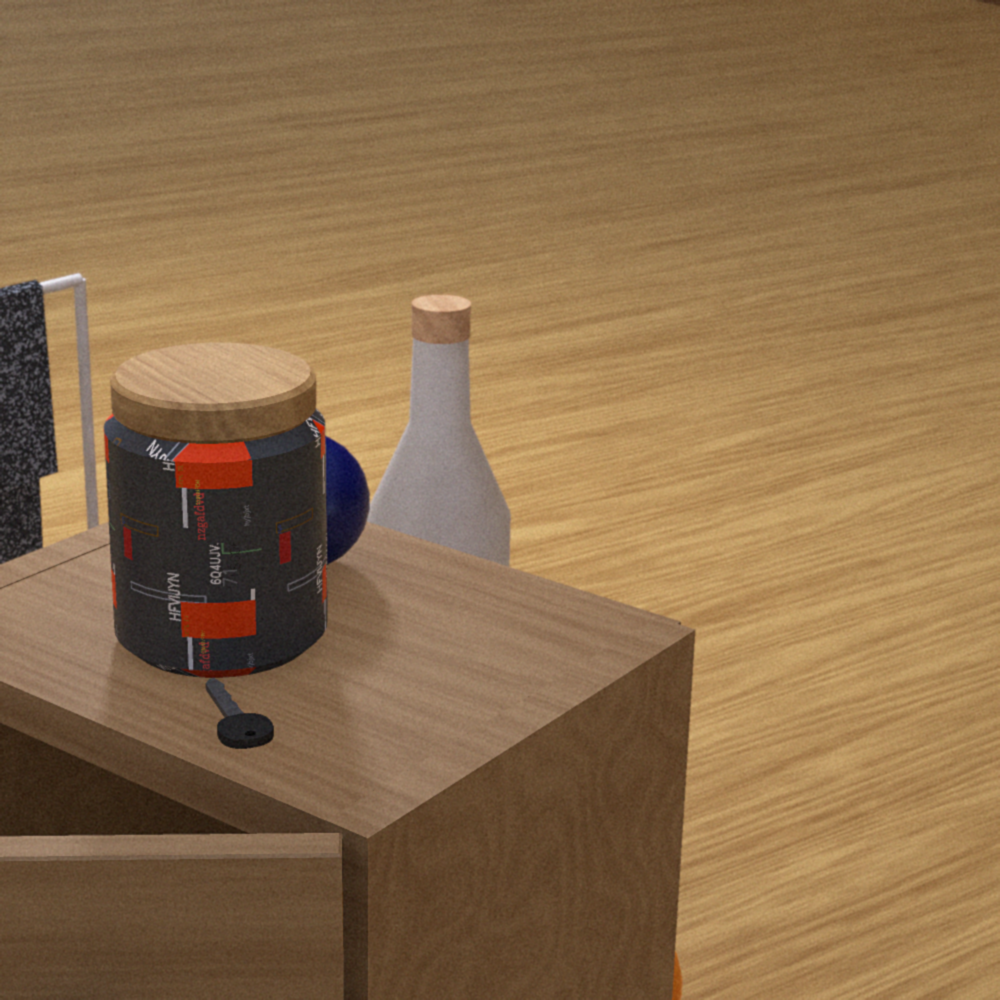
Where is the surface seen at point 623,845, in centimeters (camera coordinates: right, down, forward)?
(4.8, 13.3, 79.0)

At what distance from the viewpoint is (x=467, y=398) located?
1.049 metres

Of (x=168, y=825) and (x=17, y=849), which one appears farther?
(x=168, y=825)

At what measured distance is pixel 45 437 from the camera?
1.159 m

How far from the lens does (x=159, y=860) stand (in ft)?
2.087

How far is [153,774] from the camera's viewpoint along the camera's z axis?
0.705 metres

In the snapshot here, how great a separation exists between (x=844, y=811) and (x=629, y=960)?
14.89 inches

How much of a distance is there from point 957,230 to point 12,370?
1.548 m

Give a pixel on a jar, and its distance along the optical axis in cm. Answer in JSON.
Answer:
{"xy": [216, 508], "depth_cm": 71.8}

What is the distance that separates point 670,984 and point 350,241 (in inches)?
61.50

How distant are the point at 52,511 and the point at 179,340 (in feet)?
1.432

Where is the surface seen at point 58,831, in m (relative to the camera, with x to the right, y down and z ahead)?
(-0.189, 0.142, 0.879)

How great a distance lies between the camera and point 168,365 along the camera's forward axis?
747 mm

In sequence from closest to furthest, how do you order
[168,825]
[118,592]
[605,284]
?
[118,592] < [168,825] < [605,284]

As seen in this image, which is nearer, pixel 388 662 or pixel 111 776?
pixel 388 662

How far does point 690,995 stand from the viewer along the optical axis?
1.001 m

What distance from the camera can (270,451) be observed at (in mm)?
719

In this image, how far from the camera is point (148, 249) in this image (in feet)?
7.433
